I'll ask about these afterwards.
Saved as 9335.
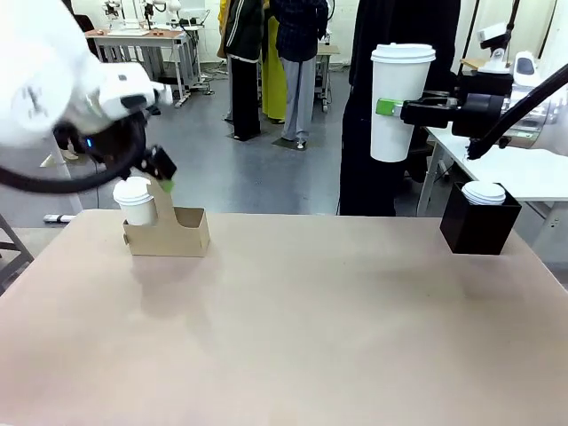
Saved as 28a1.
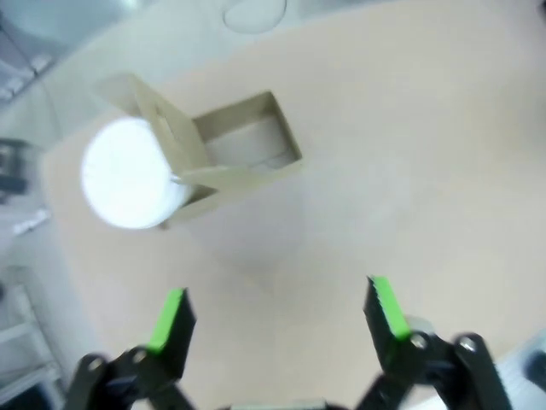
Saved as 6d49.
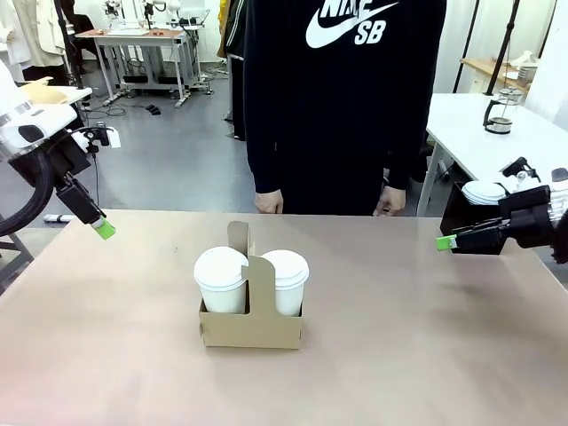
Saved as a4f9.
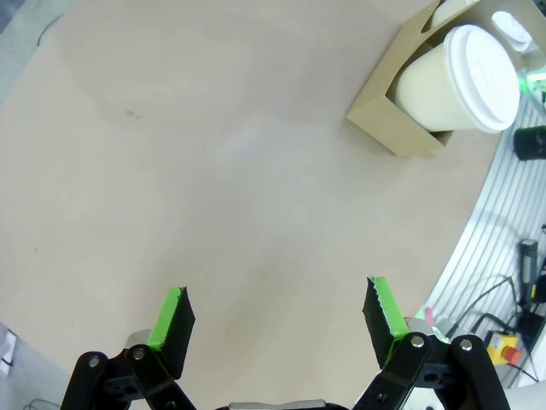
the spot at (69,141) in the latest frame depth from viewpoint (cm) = 28
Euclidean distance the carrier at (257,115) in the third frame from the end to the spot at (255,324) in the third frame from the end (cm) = 27
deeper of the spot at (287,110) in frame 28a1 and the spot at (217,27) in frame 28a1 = spot at (217,27) in frame 28a1
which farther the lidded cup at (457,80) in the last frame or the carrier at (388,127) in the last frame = carrier
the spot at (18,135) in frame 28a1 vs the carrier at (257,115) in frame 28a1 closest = carrier at (257,115) in frame 28a1
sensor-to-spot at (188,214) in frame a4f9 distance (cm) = 31
